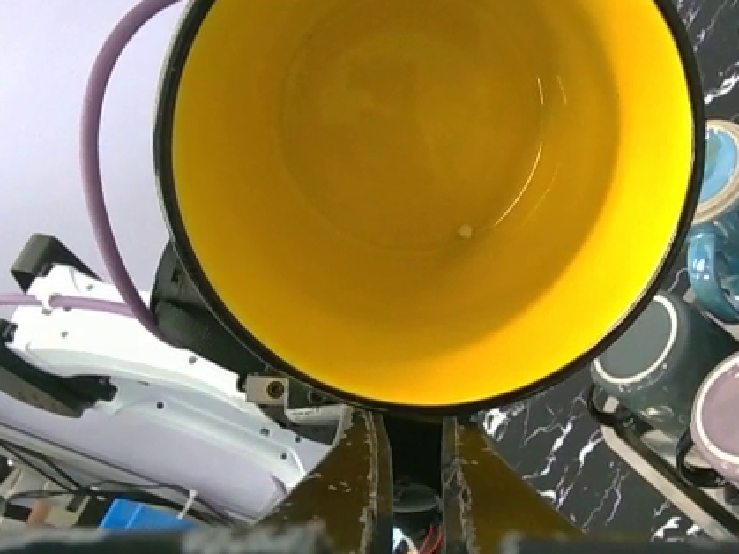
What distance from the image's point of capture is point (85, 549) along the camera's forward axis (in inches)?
1.34

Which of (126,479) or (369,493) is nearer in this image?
(369,493)

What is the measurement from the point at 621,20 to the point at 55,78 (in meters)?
0.752

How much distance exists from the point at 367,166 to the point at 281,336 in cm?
4.6

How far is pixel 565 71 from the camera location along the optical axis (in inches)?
5.25

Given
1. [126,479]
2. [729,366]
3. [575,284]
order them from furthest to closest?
[126,479] > [729,366] > [575,284]

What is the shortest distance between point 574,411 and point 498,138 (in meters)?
0.500

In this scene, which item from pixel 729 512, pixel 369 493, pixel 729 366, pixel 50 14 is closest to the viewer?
pixel 369 493

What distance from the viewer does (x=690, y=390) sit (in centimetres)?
43.7

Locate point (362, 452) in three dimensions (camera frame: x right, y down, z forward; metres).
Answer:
(-0.001, 0.026, 0.102)

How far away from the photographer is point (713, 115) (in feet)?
2.127

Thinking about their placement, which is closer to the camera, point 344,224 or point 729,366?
point 344,224

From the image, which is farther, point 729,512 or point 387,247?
point 729,512

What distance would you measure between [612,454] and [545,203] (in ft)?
1.494

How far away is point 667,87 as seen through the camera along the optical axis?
0.376ft

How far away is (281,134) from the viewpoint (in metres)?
0.143

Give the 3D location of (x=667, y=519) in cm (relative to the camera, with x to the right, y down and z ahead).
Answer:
(21.4, 17.4, 47.1)

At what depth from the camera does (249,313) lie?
12.3cm

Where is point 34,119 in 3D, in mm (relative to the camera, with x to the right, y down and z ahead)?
(-349, -165, 759)

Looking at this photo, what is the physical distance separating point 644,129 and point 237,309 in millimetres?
78

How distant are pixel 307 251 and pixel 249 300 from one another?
0.025 meters

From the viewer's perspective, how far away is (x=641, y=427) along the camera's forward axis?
52.6 centimetres

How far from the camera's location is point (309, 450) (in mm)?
583
